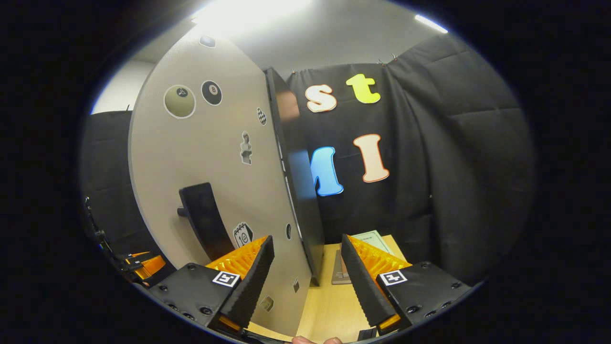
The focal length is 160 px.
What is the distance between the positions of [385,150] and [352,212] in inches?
12.80

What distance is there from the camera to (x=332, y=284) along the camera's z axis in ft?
1.124

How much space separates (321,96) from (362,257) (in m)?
0.671

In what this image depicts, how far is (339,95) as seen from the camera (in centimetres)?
57.5

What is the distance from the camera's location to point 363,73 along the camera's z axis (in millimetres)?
545

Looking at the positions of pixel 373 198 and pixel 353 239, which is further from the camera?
pixel 373 198

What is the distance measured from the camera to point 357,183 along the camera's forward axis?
59.5 centimetres

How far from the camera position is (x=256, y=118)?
0.736ft

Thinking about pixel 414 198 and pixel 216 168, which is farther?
pixel 414 198

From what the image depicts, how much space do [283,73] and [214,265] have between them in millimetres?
826

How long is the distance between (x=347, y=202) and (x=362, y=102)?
49.8 cm

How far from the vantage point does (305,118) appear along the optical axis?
23.63 inches

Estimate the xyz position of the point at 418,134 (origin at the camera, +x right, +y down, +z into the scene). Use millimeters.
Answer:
(462, -189, 485)

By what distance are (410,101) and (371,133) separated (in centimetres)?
26.2

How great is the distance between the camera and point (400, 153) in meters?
0.543

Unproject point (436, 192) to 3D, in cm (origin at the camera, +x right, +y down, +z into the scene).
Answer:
(49.2, 7.3, 42.1)

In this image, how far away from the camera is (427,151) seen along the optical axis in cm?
44.7

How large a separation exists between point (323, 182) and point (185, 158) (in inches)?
20.97

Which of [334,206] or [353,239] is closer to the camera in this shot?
[353,239]

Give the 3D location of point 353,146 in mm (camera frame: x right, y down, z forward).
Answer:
(192, -132, 584)

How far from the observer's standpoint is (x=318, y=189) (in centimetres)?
61.2
